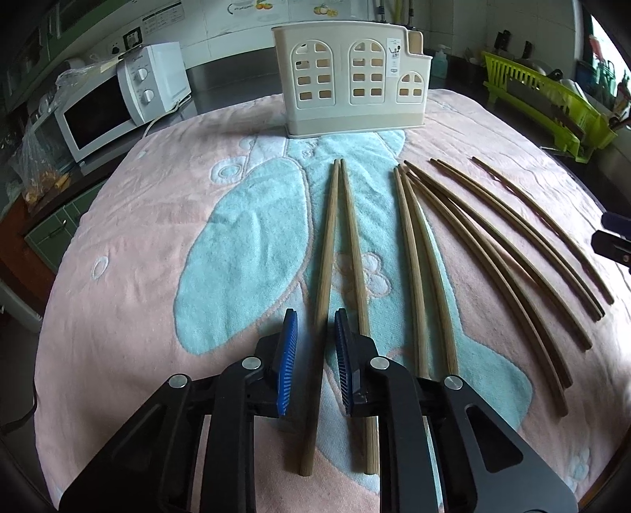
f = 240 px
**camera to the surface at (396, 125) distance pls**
about 279 millimetres

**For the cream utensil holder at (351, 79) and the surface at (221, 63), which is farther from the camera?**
the surface at (221, 63)

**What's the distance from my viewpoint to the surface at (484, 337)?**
about 115 millimetres

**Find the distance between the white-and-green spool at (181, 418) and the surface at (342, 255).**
not in this picture

